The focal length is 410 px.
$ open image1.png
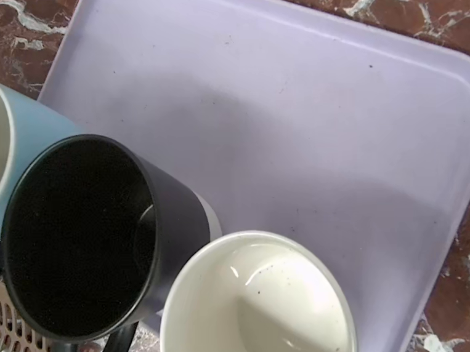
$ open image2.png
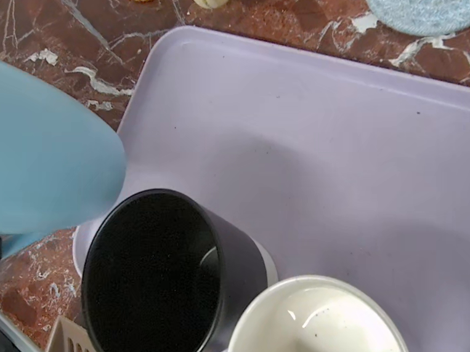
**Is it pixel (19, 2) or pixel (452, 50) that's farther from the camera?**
pixel (19, 2)

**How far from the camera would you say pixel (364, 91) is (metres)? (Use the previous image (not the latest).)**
0.261m

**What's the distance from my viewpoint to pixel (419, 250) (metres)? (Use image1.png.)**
0.235m

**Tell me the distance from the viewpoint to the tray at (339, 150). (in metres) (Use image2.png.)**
0.288m

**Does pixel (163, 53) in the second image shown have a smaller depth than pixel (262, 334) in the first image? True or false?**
false

